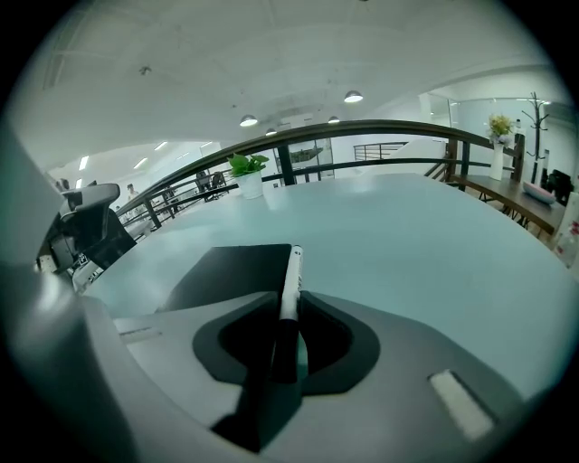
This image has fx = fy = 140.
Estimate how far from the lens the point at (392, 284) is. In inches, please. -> About 4.5in.
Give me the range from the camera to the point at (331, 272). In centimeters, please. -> About 15.0cm.
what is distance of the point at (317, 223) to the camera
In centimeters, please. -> About 25.8cm.
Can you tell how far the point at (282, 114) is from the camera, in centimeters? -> About 497.1cm.
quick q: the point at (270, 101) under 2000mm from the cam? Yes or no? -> No.
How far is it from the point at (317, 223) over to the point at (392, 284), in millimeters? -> About 165mm.
